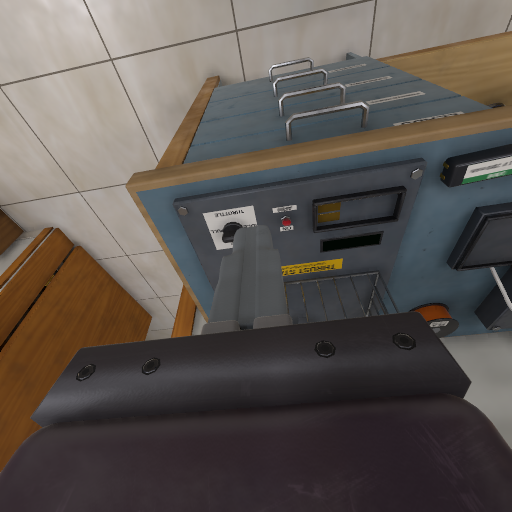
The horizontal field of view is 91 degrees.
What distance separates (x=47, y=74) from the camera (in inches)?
38.05

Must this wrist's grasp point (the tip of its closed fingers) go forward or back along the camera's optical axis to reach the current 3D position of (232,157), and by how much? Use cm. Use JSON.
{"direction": "forward", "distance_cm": 19.6}

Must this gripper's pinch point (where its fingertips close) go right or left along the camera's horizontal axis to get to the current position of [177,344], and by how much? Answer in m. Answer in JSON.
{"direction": "left", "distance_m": 0.021}

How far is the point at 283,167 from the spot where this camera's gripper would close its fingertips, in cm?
21.3

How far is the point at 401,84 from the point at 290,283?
0.474 m

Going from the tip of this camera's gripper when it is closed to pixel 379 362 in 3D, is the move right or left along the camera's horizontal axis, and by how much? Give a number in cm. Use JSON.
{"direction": "right", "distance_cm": 2.7}

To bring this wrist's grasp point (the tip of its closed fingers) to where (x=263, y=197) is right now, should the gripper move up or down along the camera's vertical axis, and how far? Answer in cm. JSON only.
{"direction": "up", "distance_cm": 7.5}

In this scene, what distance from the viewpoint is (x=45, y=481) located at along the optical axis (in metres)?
0.045

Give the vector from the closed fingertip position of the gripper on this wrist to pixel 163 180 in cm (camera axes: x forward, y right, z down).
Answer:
(18.7, -12.6, -9.7)

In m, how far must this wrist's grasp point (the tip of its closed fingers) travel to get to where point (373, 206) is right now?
0.273

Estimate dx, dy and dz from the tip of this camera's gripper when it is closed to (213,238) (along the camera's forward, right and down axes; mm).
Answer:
(240, -67, -22)

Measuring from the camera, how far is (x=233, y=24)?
0.878 meters

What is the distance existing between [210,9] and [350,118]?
79.3cm

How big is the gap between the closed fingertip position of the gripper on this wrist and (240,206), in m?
0.211

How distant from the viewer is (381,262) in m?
0.442

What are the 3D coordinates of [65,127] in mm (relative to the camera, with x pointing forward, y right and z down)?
(1100, -837, -564)

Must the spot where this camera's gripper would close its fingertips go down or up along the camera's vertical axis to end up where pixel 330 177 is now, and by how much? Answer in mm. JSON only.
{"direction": "up", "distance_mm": 97}

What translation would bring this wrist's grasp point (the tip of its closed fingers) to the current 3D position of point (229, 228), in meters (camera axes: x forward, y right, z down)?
(0.217, -0.039, -0.035)

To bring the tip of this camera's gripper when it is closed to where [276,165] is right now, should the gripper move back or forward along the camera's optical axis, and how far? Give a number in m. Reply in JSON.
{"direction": "forward", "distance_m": 0.176}

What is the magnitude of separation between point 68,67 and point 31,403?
144.3cm
